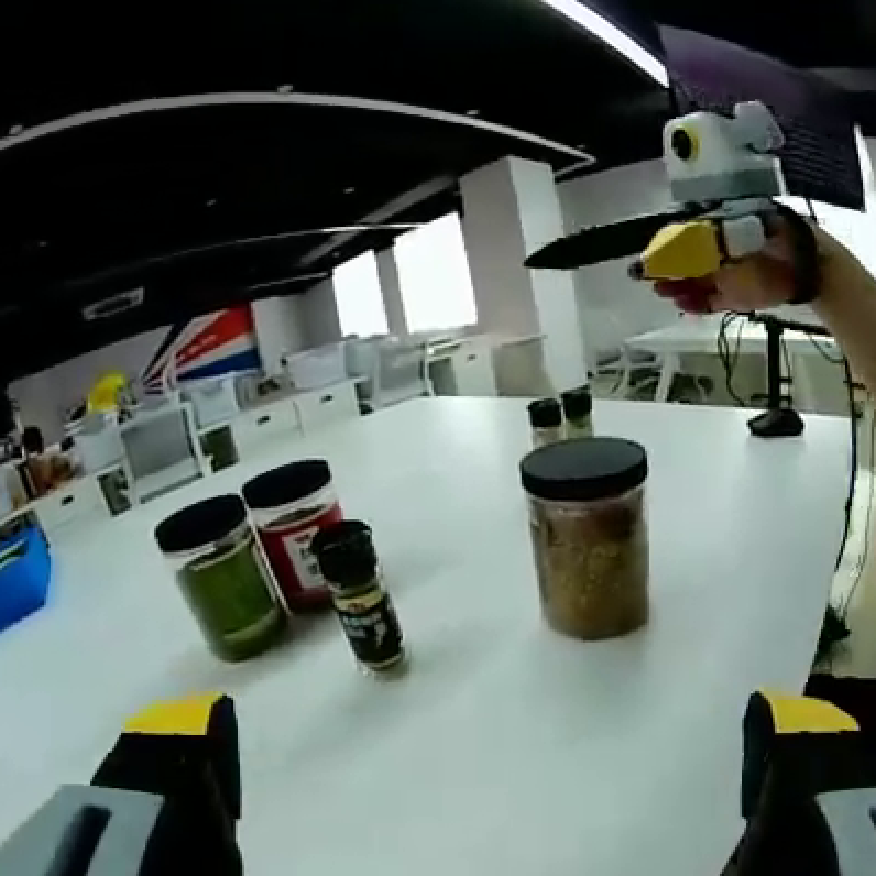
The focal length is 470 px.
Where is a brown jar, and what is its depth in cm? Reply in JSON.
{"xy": [584, 483], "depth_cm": 26.8}
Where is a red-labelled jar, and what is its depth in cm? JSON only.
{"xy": [293, 502], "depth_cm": 35.7}
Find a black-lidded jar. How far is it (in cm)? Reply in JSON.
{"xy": [344, 549], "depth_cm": 26.8}
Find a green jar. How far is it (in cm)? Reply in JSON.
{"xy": [205, 542], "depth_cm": 30.2}
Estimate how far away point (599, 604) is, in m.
0.298
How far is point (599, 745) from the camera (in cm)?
22.2
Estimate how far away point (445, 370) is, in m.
3.200
